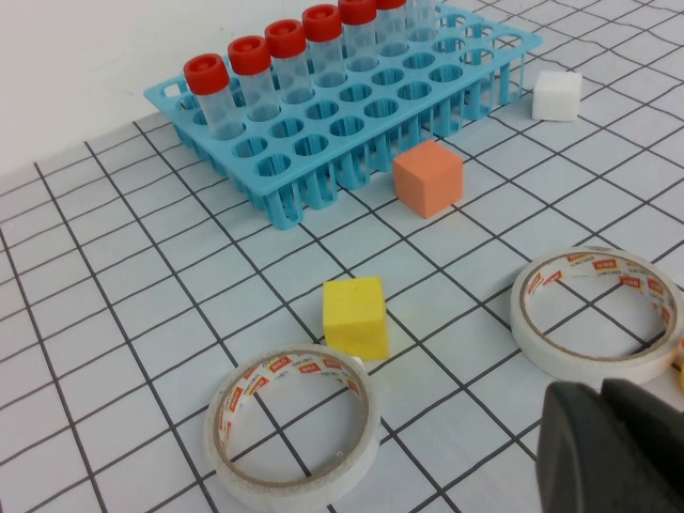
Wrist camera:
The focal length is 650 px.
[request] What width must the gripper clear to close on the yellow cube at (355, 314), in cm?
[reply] 3.6
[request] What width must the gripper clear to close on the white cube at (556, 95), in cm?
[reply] 3.6
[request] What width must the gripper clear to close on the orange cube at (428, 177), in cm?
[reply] 5.4
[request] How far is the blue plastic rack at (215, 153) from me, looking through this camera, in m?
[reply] 0.475
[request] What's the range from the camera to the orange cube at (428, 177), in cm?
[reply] 44.2
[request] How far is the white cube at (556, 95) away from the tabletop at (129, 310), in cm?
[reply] 36.1
